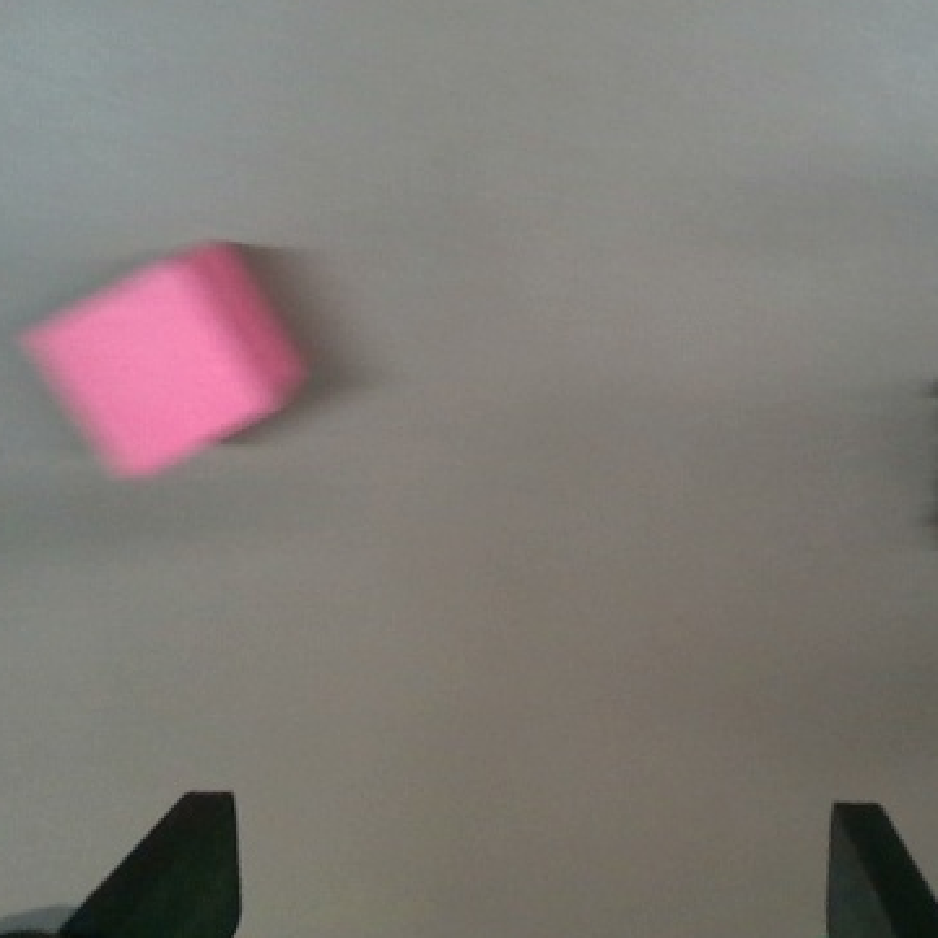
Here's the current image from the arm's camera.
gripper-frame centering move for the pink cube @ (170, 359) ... 137 mm left; 86 mm up.
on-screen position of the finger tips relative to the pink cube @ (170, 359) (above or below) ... Below.
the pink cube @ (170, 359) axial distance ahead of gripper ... 190 mm.
